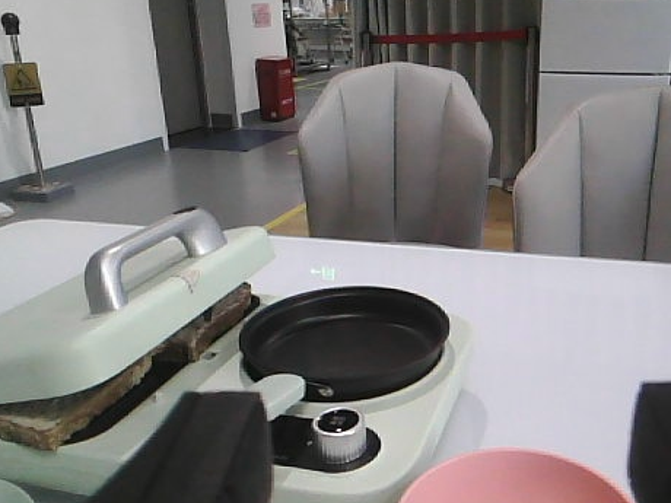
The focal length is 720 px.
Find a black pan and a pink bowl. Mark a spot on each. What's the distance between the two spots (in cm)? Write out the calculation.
Black pan: at (358, 343), depth: about 58.6 cm
Pink bowl: at (540, 496), depth: about 43.1 cm
Gap in the image plane: about 14.3 cm
Depth gap = 58.6 - 43.1 = 15.5 cm
Total distance = sqrt(gap in the image plane^2 + depth gap^2) = sqrt(14.3^2 + 15.5^2) = 21.1 cm
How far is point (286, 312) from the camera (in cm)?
60.6
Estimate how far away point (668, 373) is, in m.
0.65
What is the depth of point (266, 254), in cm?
63.3
